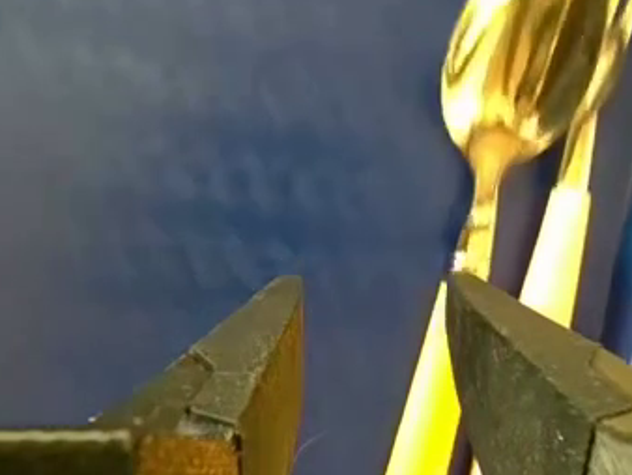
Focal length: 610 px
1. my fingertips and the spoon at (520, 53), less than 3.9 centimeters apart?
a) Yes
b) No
b) No
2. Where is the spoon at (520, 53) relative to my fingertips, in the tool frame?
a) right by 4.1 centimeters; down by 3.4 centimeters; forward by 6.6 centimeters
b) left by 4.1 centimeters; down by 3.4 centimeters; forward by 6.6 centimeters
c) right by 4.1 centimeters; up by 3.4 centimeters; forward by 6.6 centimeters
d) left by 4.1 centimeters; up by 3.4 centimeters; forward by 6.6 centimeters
c) right by 4.1 centimeters; up by 3.4 centimeters; forward by 6.6 centimeters
